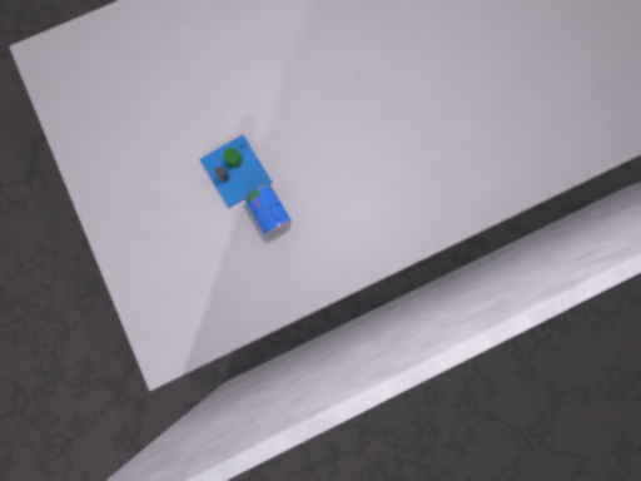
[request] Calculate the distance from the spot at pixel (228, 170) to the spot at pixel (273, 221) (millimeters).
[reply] 197 millimeters.
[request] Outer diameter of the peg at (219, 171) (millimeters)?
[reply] 25 millimeters.
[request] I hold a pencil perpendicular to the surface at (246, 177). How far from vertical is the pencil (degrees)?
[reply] 0 degrees.
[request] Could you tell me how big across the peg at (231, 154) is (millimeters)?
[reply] 40 millimeters.
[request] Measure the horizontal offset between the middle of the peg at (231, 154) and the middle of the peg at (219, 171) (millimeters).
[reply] 50 millimeters.
